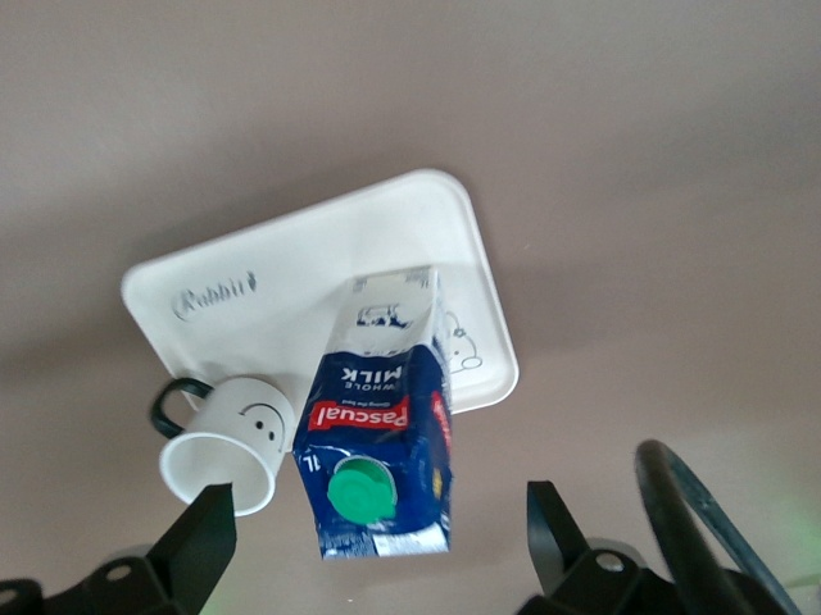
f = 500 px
Q: Would the tray at (255, 301) remain out ahead of the end effector after it moves 59 centimeters forward? Return JSON.
A: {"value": false}
Q: Aligning with the tray at (255, 301). Lateral correction? Vertical correction in centimetres? Roughly is fine. Return JSON. Positive means right and up.
A: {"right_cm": -12, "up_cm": 4}
Q: How much space is there between your fingertips and the milk at (379, 436) in centimetres? Roughly is fine. Return JSON.
A: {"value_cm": 7}
